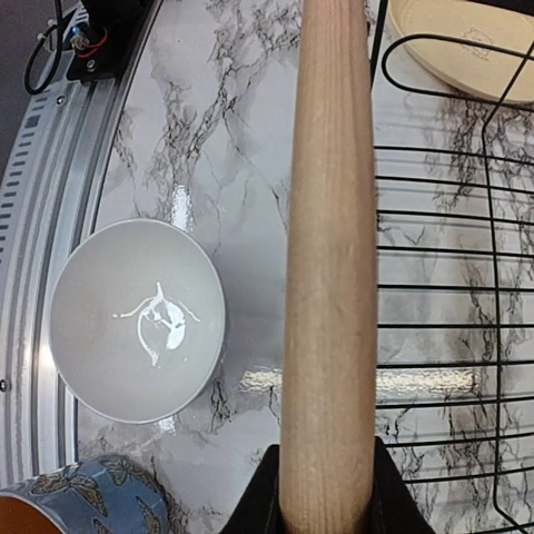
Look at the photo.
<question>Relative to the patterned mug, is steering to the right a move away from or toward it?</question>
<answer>away from</answer>
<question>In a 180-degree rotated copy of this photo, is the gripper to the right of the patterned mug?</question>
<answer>no</answer>
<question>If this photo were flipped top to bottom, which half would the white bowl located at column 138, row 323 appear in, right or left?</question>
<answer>left</answer>
